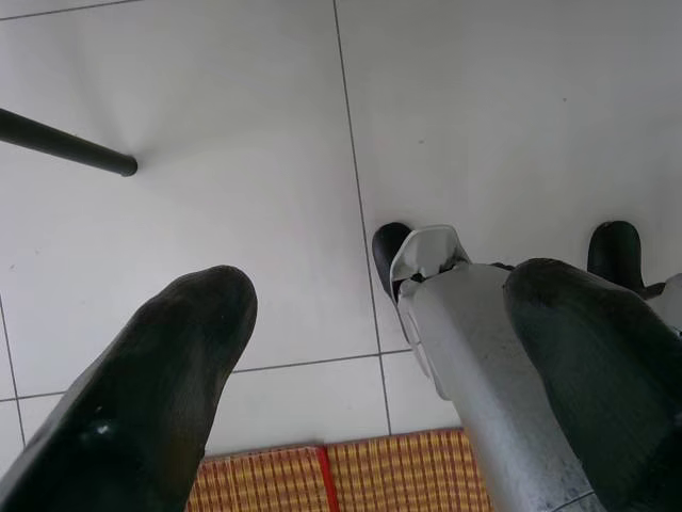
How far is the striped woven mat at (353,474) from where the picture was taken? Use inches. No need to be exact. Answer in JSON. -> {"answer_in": 27}
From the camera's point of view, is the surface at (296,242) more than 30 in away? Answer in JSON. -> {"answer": false}
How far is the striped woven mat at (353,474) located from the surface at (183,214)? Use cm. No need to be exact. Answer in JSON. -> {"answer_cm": 47}
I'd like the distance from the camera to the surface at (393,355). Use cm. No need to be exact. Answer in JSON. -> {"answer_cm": 66}
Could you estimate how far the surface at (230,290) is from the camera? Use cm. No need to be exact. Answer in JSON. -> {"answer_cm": 9}
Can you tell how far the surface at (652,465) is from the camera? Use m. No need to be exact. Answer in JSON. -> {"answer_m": 0.06}
